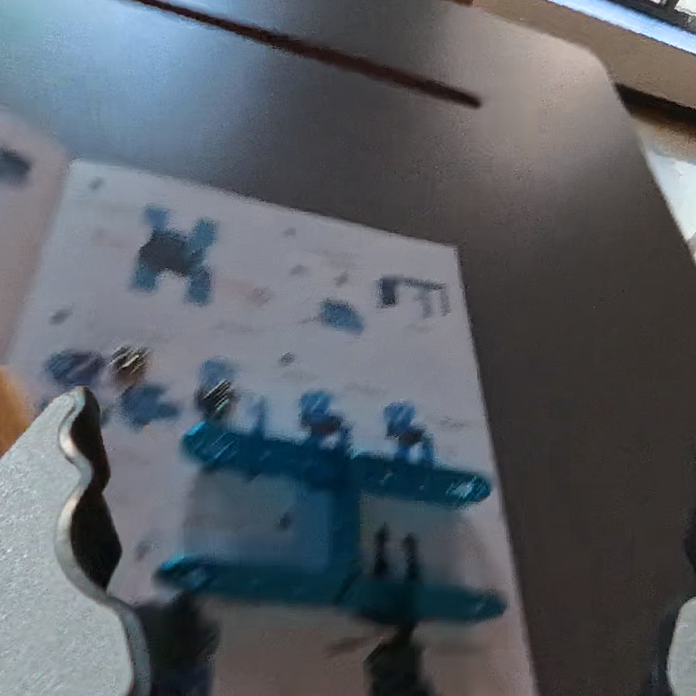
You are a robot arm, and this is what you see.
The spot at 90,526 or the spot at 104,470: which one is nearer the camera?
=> the spot at 90,526
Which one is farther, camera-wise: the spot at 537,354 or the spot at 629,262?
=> the spot at 629,262
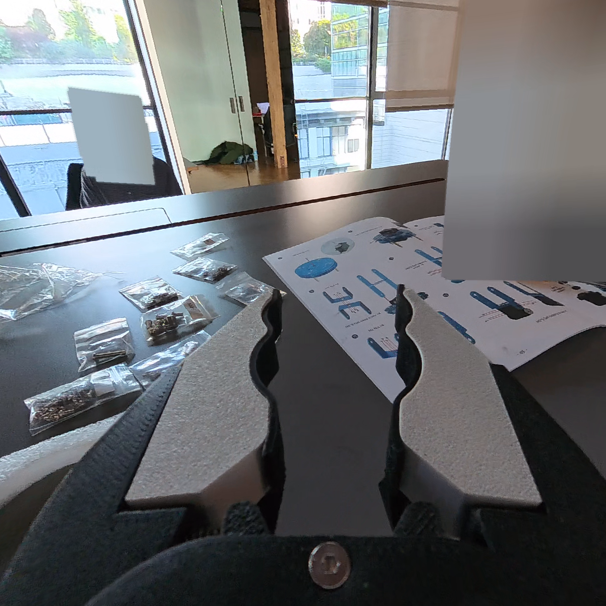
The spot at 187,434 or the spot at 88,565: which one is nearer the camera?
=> the spot at 88,565
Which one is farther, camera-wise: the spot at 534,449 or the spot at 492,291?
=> the spot at 492,291
